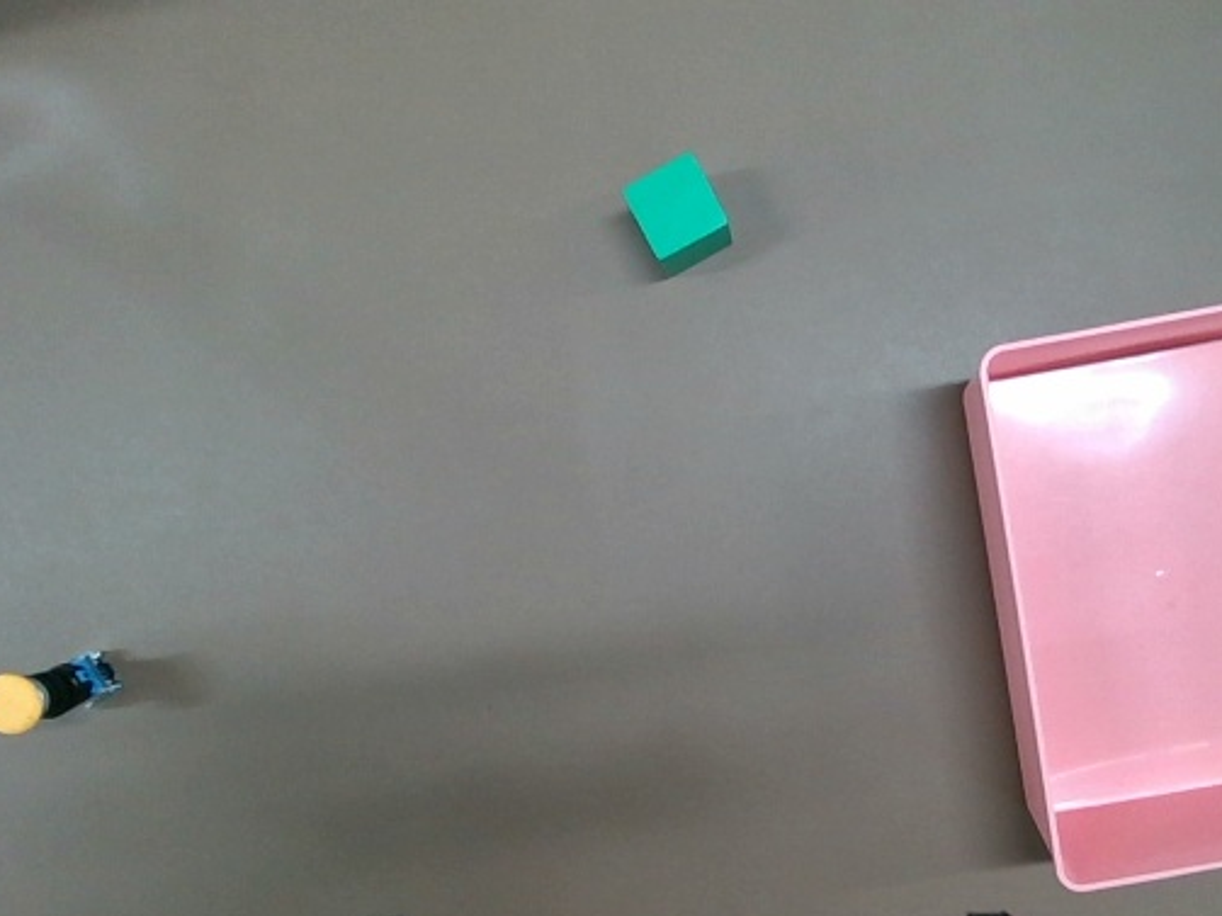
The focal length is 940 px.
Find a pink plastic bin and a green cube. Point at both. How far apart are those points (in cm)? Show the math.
Pink plastic bin: pixel (1208, 487), depth ≈ 62.1 cm
Green cube: pixel (679, 212), depth ≈ 56.1 cm
Gap in the image plane ≈ 38.1 cm
Depth gap = 62.1 - 56.1 = 6.0 cm
Straight-line distance = √(gap in the image plane² + depth gap²) = √(38.1² + 6.0²) = 38.6 cm
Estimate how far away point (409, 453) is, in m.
0.634
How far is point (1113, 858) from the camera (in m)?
0.582
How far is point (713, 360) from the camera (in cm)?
62.2
